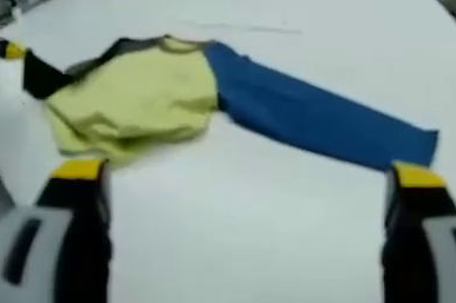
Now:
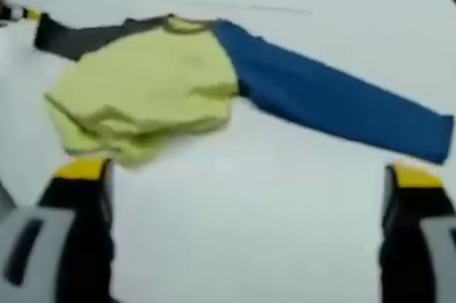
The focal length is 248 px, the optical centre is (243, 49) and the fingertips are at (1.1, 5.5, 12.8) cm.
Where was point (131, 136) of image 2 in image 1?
[114, 140]
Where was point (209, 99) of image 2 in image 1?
[191, 112]
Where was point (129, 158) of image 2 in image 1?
[112, 160]
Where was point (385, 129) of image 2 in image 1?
[364, 144]
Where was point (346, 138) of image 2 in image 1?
[322, 153]
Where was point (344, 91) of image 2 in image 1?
[325, 108]
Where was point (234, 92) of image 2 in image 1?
[214, 106]
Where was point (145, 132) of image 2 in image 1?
[127, 137]
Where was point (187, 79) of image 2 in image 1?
[171, 93]
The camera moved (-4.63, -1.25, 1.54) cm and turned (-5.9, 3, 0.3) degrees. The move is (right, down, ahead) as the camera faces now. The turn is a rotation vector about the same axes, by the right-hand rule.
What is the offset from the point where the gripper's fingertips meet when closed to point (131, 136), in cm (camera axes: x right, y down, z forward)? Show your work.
In image 1: (114, 140)
Lens distortion: too large to triangulate
Depth ≈ 26.2 cm
Right of the camera ≈ -13.4 cm
Down from the camera ≈ 10.4 cm
Offset = (right, down, depth) - fingertips = (-13.4, 10.4, 26.2) - (1.1, 5.5, 12.8) = (-14.5, 4.9, 13.4) cm
If I closed now, would that point be between the fingertips? no
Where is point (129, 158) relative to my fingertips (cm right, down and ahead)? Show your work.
In image 1: (112, 160)
Lens distortion: too large to triangulate
Depth ≈ 25.1 cm
Right of the camera ≈ -13.6 cm
Down from the camera ≈ 12.9 cm
Offset = (right, down, depth) - fingertips = (-13.6, 12.9, 25.1) - (1.1, 5.5, 12.8) = (-14.7, 7.4, 12.3) cm
If I closed now, would that point be between the fingertips? no
